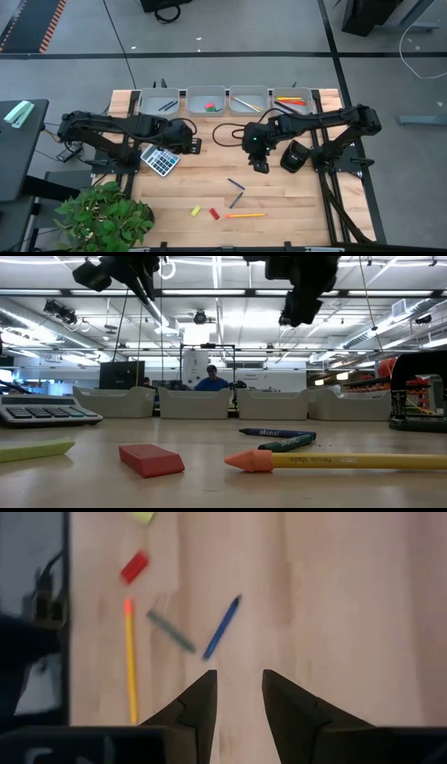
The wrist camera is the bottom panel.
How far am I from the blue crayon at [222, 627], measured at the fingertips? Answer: 16.7 centimeters
